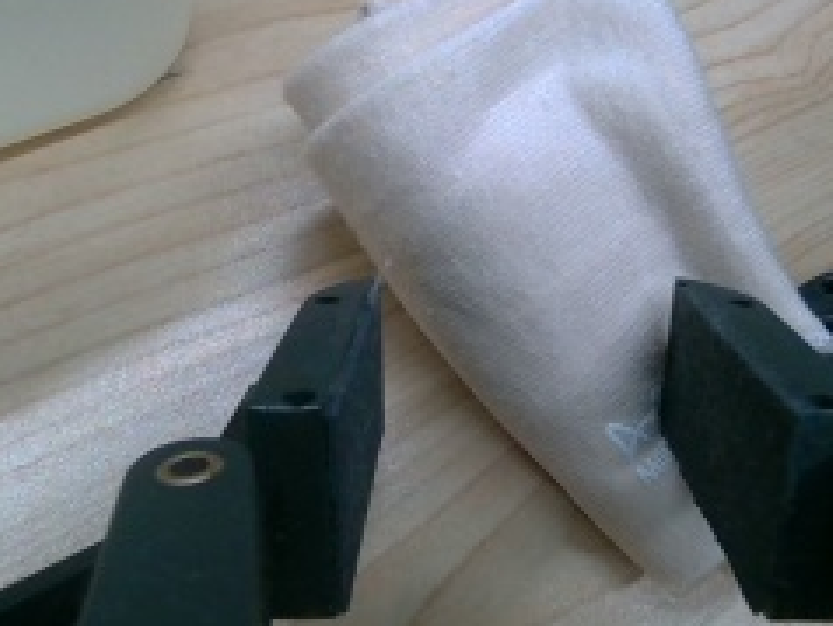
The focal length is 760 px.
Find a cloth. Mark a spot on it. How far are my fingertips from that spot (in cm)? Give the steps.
Where the fingertips would meet: at (524, 341), depth ≈ 11.2 cm
Cloth: at (519, 155), depth ≈ 10.7 cm
Ahead = object depth − fingertip depth = 10.7 − 11.2 = -0.5 cm
Right of the fingertips ≈ -0.1 cm
Down from the fingertips ≈ -2.7 cm
Distance = √(ahead² + right² + down²) = √((-0.5)² + (-0.1)² + (-2.7)²) = 2.7 cm
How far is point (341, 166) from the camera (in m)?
0.092
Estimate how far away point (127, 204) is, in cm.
12.5
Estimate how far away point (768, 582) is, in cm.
7.1
